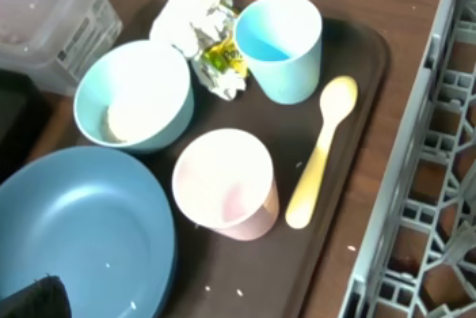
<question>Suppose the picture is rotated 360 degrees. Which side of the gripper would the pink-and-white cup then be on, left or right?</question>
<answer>left</answer>
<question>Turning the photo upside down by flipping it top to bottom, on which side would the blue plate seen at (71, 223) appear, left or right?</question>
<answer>left</answer>
